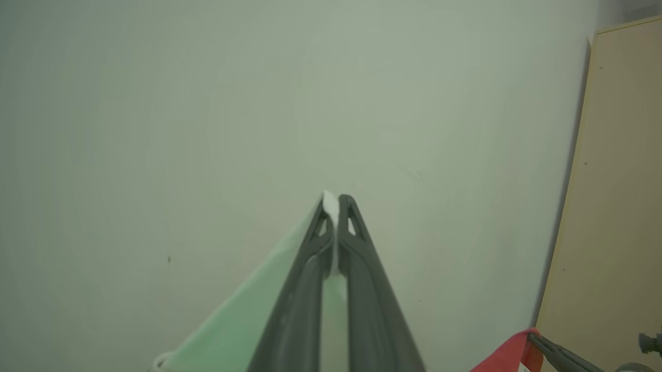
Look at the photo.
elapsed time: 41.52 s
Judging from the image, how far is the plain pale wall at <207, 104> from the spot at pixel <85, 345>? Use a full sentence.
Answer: The direct distance between the plain pale wall at <207, 104> and the spot at pixel <85, 345> works out to 35.6 cm.
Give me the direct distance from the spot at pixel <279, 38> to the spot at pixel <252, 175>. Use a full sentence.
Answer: A straight line from the spot at pixel <279, 38> to the spot at pixel <252, 175> would be 20.8 cm long.
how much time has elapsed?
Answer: 41.52 s
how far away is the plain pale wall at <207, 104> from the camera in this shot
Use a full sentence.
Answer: In this image, the depth of the plain pale wall at <207, 104> is roughly 34.2 cm.
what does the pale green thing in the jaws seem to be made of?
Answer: looks like fabric
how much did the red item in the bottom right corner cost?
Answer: can't tell from the photo
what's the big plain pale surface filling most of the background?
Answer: a wall
